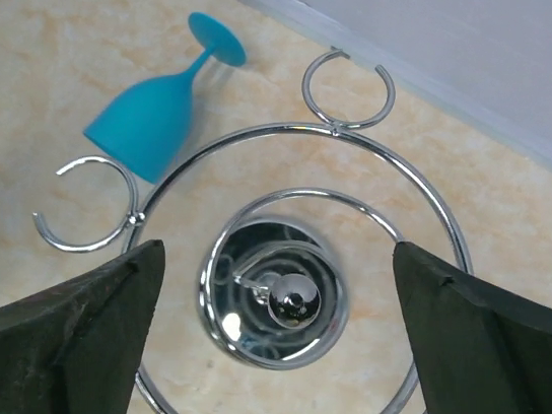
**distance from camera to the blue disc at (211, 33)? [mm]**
I'd say 414 mm.

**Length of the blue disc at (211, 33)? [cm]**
That's around 7.3 cm.

